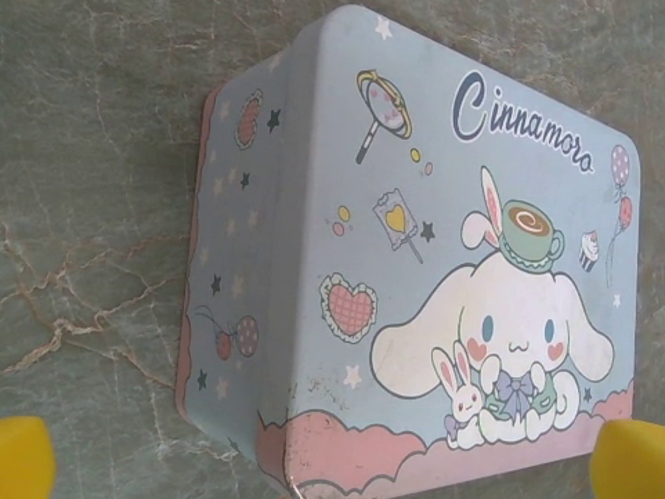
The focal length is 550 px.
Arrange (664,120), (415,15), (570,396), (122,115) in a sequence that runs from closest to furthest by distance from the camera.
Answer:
(122,115), (570,396), (415,15), (664,120)

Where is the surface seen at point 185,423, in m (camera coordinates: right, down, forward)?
(-0.051, 0.061, 0.188)

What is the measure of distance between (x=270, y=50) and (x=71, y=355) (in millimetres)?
133

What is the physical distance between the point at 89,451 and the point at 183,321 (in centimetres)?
5.0

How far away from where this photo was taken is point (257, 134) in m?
0.156

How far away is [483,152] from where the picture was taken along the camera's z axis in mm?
170

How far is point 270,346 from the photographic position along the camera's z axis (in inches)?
5.33

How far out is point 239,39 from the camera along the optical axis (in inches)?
8.03

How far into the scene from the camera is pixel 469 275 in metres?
0.166

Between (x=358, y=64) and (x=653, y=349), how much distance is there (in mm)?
380

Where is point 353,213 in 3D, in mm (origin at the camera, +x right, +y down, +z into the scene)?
(5, -9, 138)

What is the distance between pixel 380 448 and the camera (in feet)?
0.469

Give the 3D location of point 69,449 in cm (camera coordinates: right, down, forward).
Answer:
(-8.1, 6.2, 16.5)

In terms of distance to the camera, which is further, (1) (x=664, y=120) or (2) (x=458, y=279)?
(1) (x=664, y=120)

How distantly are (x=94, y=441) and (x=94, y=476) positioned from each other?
0.036ft

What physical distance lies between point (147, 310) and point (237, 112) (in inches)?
2.83

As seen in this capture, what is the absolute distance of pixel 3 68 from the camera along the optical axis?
0.155 meters

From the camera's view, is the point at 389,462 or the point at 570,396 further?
the point at 570,396

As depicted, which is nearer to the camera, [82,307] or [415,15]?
[82,307]

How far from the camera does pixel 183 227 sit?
0.189 metres

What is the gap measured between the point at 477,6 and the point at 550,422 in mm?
216

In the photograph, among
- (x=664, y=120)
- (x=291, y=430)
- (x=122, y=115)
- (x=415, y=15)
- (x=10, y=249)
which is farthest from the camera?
(x=664, y=120)

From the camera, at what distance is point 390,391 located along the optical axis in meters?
0.146
